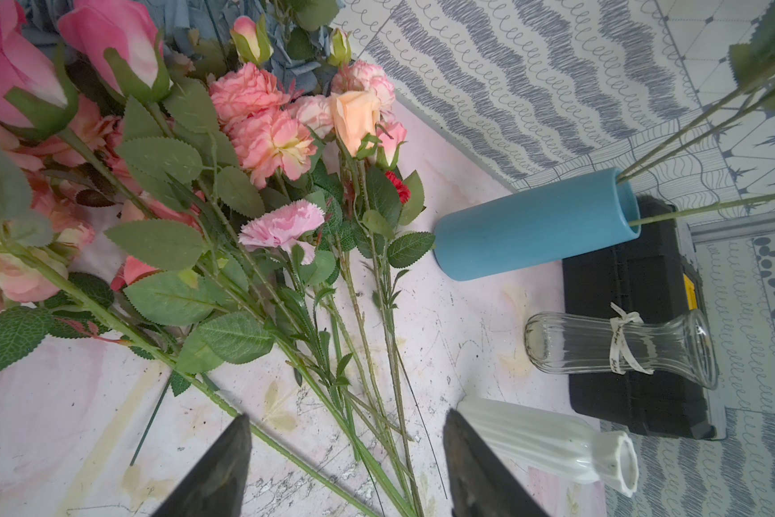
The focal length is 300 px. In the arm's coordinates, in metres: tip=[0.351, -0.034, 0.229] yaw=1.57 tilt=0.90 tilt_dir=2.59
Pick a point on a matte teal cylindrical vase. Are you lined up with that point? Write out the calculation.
Matte teal cylindrical vase: at (566, 218)
Spot straight below the gripper: (215, 377)
Error right in the picture ≈ 0.293 m
Error up in the picture ≈ 0.145 m
Picture right, in the arm's axes = (cos(yaw), sin(yaw)) = (cos(1.57), sin(1.57)) = (0.001, 1.000)
Picture up, in the arm's axes = (-sin(yaw), cos(yaw)) = (-1.000, 0.001)
Move = error right × picture right + error up × picture up = 0.293 × (0.001, 1.000) + 0.145 × (-1.000, 0.001) = (-0.145, 0.293) m
Goal = tip + move = (0.351, -0.034) + (-0.145, 0.293) = (0.206, 0.259) m
Length of the move = √((-0.145)² + 0.293²) = 0.327 m
Lined up (within 0.02 m)? 0.327 ≥ 0.02, so no
